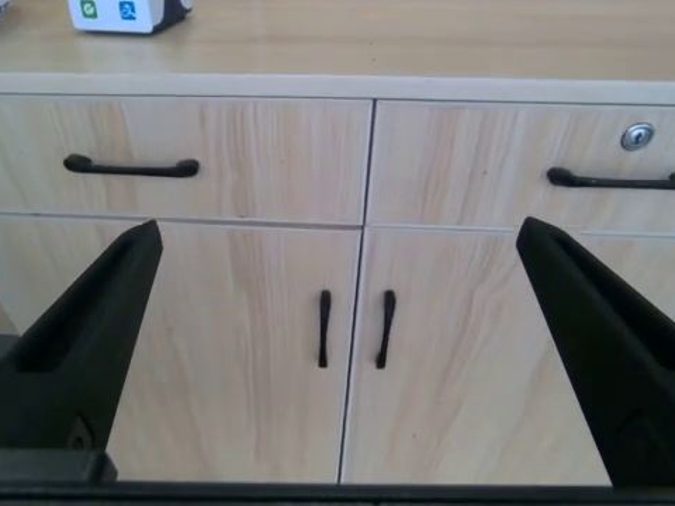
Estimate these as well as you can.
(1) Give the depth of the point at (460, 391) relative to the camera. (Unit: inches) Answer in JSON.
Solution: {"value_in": 26.7}
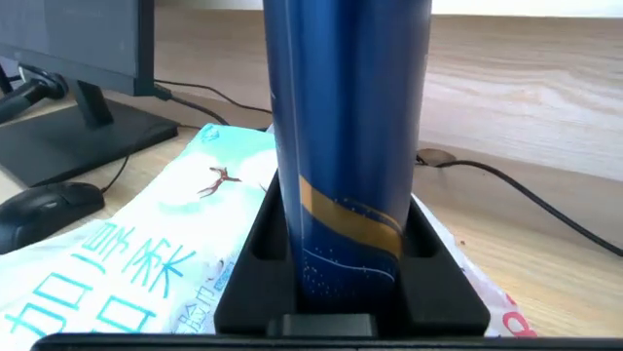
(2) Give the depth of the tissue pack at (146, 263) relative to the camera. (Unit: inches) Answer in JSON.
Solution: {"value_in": 5.5}
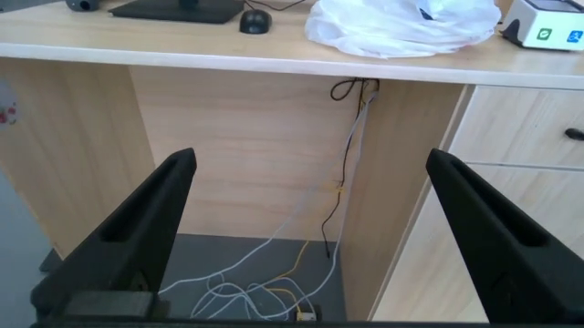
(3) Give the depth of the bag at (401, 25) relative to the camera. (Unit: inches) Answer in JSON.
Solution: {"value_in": 15.7}
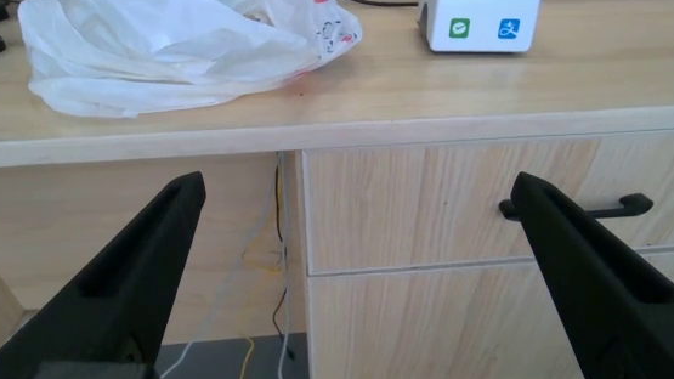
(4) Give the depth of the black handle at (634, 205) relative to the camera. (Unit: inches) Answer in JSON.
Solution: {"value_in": 13.7}
